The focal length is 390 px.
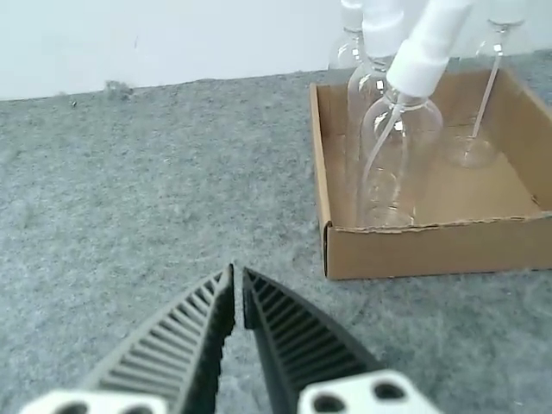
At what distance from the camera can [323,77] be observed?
43.8cm

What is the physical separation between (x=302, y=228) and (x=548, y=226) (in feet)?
0.488

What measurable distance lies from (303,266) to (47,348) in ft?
0.564

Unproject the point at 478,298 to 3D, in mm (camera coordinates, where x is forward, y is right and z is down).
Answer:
(228, 119, 52)

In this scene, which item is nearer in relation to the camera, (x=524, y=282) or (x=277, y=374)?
(x=277, y=374)

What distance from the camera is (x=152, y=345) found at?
91 millimetres

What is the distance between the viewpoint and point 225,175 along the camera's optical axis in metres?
0.343

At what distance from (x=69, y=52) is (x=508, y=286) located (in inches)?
19.69

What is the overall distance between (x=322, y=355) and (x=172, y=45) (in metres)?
0.443

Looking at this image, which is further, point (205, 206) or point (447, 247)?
point (205, 206)

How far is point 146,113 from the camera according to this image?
0.436 m

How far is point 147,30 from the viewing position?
43.8 cm

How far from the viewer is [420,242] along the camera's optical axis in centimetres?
22.0

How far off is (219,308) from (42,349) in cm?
20.4

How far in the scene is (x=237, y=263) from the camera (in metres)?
0.272

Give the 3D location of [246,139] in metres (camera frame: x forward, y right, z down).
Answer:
(0.376, -0.027, -0.068)

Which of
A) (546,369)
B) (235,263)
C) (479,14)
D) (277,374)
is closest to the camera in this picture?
(277,374)

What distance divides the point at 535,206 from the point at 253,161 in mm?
220

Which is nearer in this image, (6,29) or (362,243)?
(362,243)

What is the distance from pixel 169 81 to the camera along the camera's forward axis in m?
0.481

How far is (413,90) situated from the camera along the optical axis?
0.182 m

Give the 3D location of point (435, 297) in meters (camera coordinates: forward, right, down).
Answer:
(0.231, 0.095, 0.053)

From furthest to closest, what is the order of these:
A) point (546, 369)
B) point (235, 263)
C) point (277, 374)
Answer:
point (235, 263) > point (546, 369) > point (277, 374)
